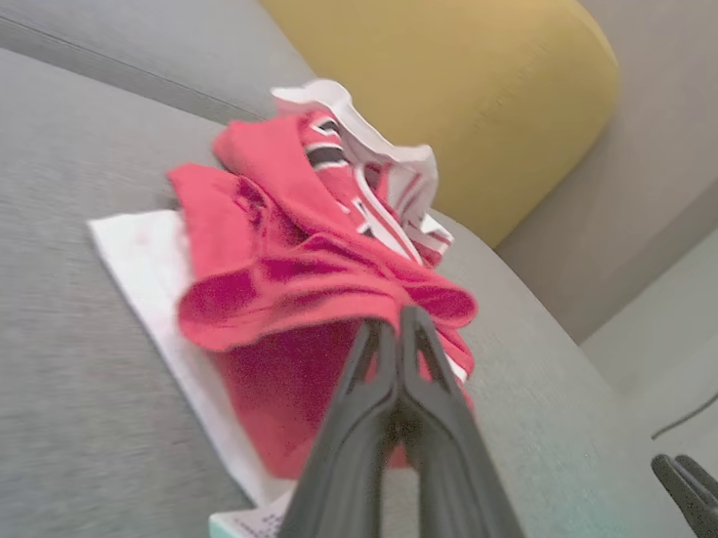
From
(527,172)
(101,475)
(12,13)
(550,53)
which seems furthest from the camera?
(527,172)

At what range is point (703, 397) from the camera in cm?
84.8

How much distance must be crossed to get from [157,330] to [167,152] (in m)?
0.15

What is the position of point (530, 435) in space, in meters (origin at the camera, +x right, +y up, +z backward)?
(0.121, -0.118, -0.326)

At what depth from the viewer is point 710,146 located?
653mm

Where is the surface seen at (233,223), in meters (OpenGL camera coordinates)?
(-0.055, 0.020, -0.217)

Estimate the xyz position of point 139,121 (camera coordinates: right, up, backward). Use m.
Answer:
(-0.136, 0.091, -0.308)

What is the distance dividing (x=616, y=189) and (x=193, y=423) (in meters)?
0.77

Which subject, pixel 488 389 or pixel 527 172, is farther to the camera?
pixel 527 172

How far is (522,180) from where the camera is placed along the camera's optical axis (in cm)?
74.8

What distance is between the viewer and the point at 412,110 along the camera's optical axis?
0.69 metres

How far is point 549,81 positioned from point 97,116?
1.840ft

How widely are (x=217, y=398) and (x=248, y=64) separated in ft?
1.80

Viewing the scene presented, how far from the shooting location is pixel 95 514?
0.13 metres

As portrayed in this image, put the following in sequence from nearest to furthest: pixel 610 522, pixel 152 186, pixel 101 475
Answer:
pixel 101 475 → pixel 152 186 → pixel 610 522

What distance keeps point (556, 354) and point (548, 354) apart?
0.02 meters

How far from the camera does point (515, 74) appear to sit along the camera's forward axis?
0.62 meters

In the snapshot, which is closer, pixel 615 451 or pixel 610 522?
pixel 610 522

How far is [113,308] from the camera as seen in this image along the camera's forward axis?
17.8cm

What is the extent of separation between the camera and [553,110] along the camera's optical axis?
667 millimetres

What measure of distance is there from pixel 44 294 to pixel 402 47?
2.222ft

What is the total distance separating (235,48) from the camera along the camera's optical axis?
626 mm

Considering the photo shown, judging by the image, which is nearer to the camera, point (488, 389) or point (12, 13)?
point (488, 389)
